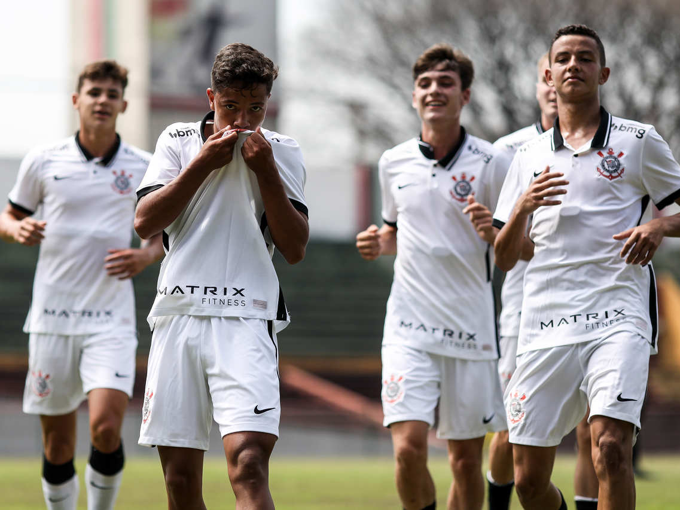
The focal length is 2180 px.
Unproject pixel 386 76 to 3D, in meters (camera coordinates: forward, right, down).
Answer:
(59.15, 1.25, -4.85)

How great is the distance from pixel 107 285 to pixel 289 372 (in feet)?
114

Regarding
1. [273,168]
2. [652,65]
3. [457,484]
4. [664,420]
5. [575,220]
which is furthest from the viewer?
[652,65]

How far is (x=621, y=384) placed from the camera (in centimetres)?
1043

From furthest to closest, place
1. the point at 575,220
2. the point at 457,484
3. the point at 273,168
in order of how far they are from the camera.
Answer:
the point at 457,484, the point at 575,220, the point at 273,168

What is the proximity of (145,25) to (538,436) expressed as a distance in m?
62.4

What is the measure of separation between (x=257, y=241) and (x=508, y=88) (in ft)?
156

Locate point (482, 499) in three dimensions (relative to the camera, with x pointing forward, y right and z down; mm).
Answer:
(13420, 876, 1506)

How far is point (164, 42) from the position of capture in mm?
72200

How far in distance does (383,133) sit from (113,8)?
18162 mm

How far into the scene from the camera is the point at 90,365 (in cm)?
1434

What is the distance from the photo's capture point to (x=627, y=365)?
1052 cm

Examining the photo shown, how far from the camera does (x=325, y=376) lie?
169ft

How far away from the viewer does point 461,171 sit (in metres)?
13.9

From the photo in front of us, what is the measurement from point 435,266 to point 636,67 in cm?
4125

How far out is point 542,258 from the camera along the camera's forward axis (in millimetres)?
11373

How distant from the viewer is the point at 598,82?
37.6ft

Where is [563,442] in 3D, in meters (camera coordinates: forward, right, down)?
(43.37, 4.45, 3.74)

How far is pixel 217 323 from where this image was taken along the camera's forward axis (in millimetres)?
9665

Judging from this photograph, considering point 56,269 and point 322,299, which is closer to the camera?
point 56,269

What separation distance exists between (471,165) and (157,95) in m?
51.1

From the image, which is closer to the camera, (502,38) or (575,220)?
(575,220)

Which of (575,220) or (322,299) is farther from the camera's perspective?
(322,299)
